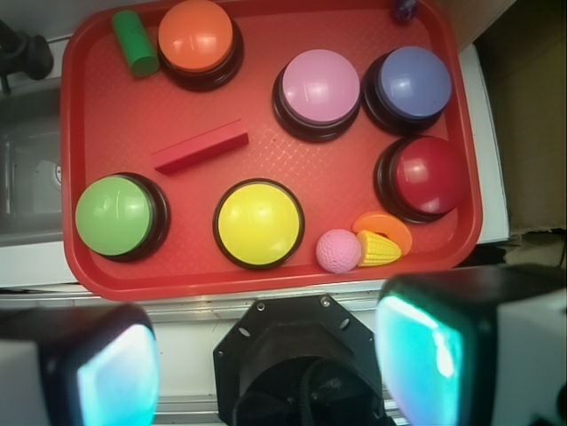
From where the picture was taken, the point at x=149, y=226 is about 0.251 m away.
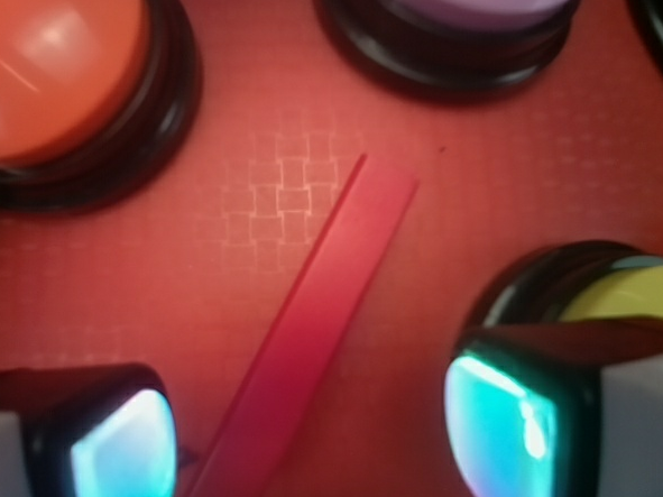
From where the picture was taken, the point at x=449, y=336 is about 0.108 m away.
